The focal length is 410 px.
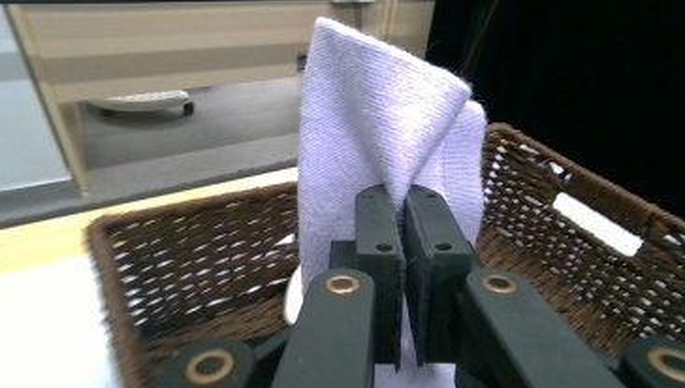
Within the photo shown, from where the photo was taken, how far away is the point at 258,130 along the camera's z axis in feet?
6.119

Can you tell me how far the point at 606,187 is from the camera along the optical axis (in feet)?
1.127

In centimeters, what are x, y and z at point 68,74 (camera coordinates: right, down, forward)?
(-81.3, -35.6, 122.8)

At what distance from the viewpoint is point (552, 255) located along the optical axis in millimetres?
403

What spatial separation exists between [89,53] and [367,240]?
4.685 feet

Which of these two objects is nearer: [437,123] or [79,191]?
[437,123]

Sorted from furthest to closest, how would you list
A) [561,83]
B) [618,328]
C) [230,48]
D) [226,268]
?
[230,48]
[561,83]
[618,328]
[226,268]

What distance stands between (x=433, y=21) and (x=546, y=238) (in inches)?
54.69

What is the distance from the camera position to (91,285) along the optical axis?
0.367 m

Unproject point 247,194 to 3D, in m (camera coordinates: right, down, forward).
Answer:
(-0.070, 0.001, 0.303)

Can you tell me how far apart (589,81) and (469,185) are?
1.332 meters

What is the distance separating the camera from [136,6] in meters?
1.206

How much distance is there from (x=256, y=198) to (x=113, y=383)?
0.169m

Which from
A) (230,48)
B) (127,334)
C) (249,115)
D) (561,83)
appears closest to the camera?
(127,334)

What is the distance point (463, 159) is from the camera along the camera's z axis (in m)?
0.131

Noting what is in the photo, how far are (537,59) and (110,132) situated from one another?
1.698 meters

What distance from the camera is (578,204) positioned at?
368 mm

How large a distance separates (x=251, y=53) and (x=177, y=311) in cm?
128.9

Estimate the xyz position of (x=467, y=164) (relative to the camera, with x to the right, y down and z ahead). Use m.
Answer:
(0.041, -0.009, 0.132)

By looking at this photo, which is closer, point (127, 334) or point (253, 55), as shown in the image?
point (127, 334)

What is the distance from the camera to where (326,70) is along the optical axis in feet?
0.381

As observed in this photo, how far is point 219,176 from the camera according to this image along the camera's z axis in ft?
5.132
